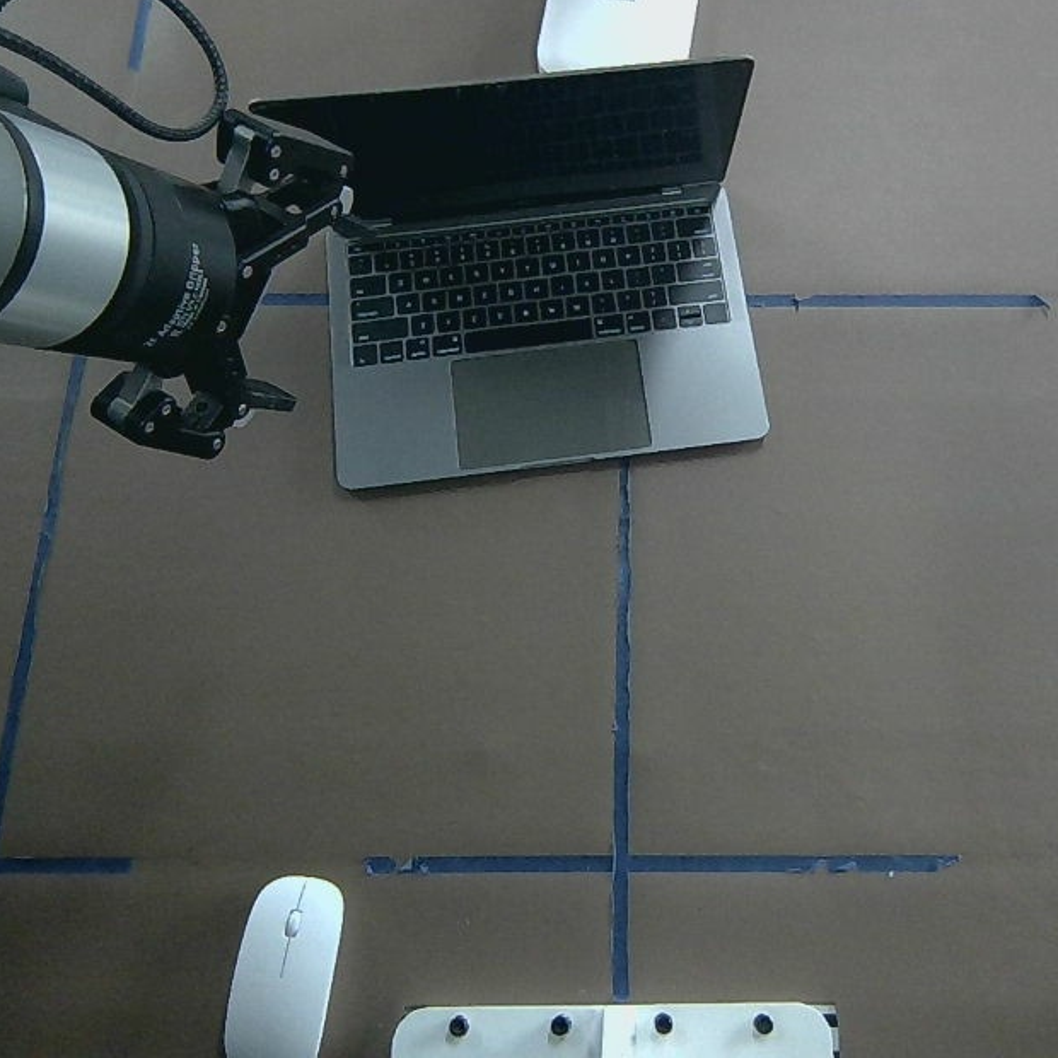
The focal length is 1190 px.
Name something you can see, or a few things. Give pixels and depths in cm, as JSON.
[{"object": "grey open laptop", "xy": [523, 270], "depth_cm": 89.5}, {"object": "white computer mouse", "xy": [285, 975], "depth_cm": 70.6}]
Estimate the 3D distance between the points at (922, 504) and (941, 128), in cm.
31.6
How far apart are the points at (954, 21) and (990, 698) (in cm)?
55.5
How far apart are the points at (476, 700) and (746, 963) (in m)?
0.237
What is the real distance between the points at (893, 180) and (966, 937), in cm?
55.0
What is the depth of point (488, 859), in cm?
75.9
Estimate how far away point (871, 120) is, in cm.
96.2
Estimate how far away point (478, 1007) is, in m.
0.716
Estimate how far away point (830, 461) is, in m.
0.854
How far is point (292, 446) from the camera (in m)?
0.856
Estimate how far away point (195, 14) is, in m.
0.978
